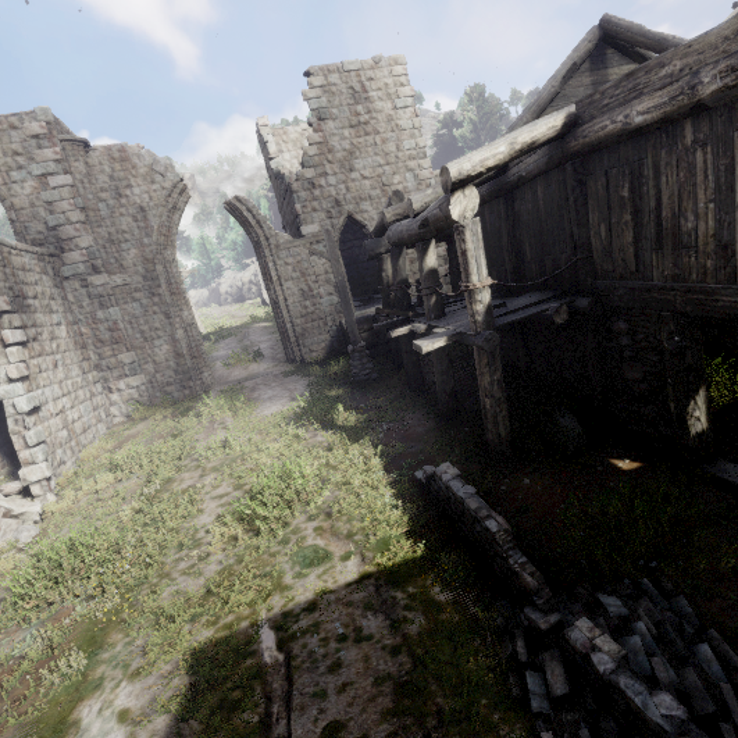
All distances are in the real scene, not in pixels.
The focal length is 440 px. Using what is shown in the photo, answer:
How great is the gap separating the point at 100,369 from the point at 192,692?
547 inches

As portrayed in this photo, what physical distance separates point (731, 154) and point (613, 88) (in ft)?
6.91

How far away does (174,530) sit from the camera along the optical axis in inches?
317

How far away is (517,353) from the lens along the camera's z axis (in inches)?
419

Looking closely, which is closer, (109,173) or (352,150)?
(109,173)

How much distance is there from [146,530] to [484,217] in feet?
32.4

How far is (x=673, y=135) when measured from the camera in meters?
5.40

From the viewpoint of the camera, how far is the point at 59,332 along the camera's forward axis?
14.1 meters

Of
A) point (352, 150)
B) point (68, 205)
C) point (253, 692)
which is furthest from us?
point (352, 150)

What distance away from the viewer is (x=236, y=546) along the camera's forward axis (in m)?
7.30

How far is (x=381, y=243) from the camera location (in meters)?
13.2

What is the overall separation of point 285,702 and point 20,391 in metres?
10.4

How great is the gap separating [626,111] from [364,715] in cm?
778

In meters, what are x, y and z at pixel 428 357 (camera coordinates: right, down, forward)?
(2.05, -0.41, 14.96)

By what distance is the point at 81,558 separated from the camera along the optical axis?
7.79 metres

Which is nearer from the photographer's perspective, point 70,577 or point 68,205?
point 70,577

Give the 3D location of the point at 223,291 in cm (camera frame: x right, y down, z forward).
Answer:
(-2103, -1144, 6495)

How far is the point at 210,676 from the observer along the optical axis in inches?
197

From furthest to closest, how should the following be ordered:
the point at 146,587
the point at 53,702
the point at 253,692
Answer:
the point at 146,587
the point at 53,702
the point at 253,692

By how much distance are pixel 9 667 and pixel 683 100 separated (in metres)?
11.1

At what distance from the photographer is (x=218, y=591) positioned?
20.7 feet

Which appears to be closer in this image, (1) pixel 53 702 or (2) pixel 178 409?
(1) pixel 53 702

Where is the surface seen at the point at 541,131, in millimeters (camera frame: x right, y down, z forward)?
(2749, -3789, 6795)
